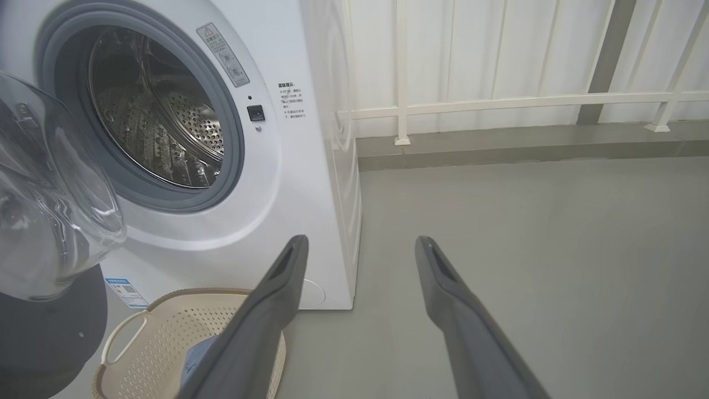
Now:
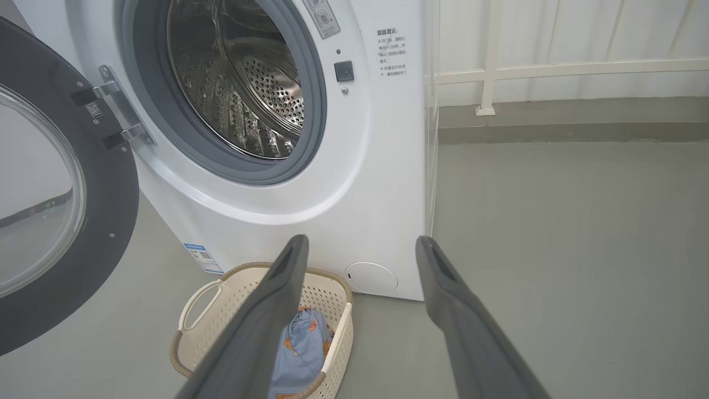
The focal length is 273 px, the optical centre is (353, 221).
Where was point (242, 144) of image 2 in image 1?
[169, 175]
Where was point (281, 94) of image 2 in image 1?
[209, 127]
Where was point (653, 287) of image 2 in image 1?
[533, 277]
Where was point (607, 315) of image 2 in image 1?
[499, 303]
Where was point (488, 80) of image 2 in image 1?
[401, 115]
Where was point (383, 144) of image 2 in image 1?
[295, 172]
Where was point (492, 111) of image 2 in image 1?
[407, 141]
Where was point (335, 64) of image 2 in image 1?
[248, 107]
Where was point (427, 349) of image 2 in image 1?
[354, 352]
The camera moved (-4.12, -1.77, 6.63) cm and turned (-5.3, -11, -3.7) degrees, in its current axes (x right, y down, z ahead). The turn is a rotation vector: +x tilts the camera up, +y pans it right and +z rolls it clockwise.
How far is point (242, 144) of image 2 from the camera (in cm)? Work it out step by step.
Match in image 1: (169, 175)
Lens distortion: small
With the camera's turn undone = (169, 175) rotated by (5.3, 11, 3.7) degrees = (238, 145)
Shift in x = 238 - 242 = -4 px, too small to triangulate
Depth: about 56.4 cm
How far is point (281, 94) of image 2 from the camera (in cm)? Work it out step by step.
Match in image 1: (209, 127)
Lens distortion: small
With the camera's turn undone = (209, 127) rotated by (5.3, 11, 3.7) degrees = (273, 99)
Shift in x = 273 - 281 = -8 px, too small to triangulate
Depth: about 66.7 cm
